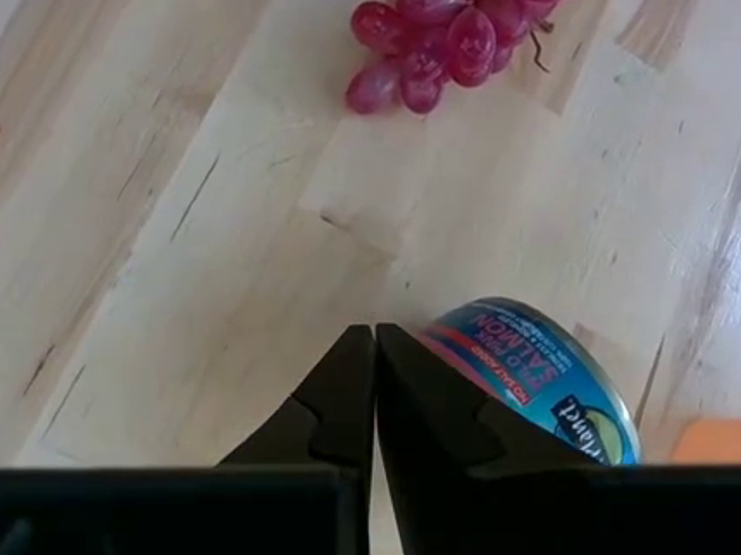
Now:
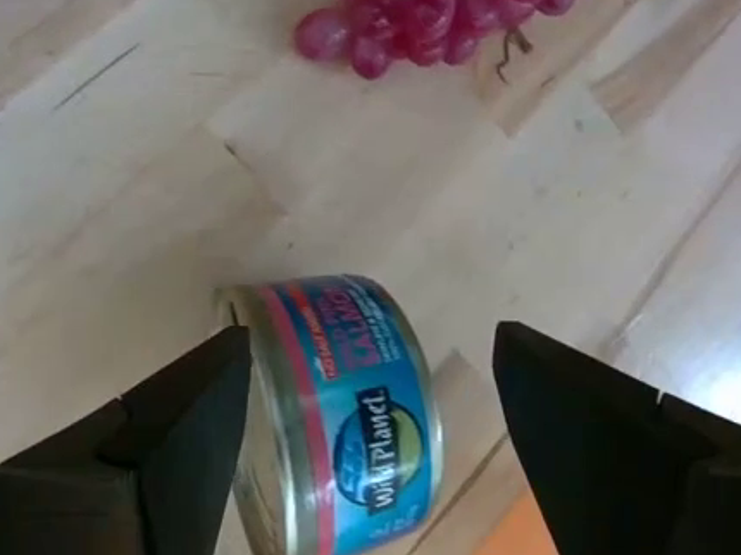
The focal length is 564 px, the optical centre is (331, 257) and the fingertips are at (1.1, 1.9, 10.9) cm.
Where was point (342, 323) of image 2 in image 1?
[510, 350]
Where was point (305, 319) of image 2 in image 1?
[479, 358]
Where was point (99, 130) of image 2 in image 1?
[212, 243]
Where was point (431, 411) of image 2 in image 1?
[613, 397]
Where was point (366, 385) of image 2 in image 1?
[556, 399]
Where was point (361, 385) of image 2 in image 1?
[552, 401]
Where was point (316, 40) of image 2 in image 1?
[368, 97]
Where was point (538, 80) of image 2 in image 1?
[568, 52]
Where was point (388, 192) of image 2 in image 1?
[473, 205]
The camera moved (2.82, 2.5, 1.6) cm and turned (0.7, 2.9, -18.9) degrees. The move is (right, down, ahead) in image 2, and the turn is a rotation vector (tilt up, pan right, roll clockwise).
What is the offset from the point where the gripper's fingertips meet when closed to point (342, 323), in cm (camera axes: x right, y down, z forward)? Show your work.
Match in image 1: (510, 350)
Lens distortion: small
Without the rotation = (510, 350) rotated by (-0.7, -2.9, 18.9) degrees = (440, 404)
Disparity in x = 440 - 342 = 98 px
Pixels from centre = 440 - 331 = 109 px
Depth = (focal length · move right - pixels from centre · move ahead) / disparity = (564 · 2.82 - 109 · 1.6) / 98 = (1590.48 - 174.4) / 98 = 1416.08 / 98 = 14.4 cm
Right of the camera = (x - centre x) · depth / focal length = (342 - 331) · 14.4 / 564 = 0.3 cm
Down from the camera = (y - centre y) · depth / focal length = (323 - 257) · 14.4 / 564 = 1.7 cm
Offset = (right, down, depth) - fingertips = (0.3, 1.7, 14.4) - (1.1, 1.9, 10.9) = (-0.8, -0.2, 3.5) cm
Between the fingers? no
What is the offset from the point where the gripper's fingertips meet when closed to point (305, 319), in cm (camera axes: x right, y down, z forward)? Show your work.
Match in image 1: (479, 358)
Lens distortion: small
Without the rotation = (479, 358) rotated by (-0.7, -2.9, 18.9) degrees = (408, 402)
Disparity in x = 408 - 305 = 103 px
Pixels from centre = 408 - 331 = 77 px
Depth = (focal length · move right - pixels from centre · move ahead) / disparity = (564 · 2.82 - 77 · 1.6) / 103 = (1590.48 - 123.2) / 103 = 1467.28 / 103 = 14.2 cm
Right of the camera = (x - centre x) · depth / focal length = (305 - 331) · 14.2 / 564 = -0.7 cm
Down from the camera = (y - centre y) · depth / focal length = (319 - 257) · 14.2 / 564 = 1.6 cm
Offset = (right, down, depth) - fingertips = (-0.7, 1.6, 14.2) - (1.1, 1.9, 10.9) = (-1.8, -0.3, 3.3) cm
Between the fingers? no
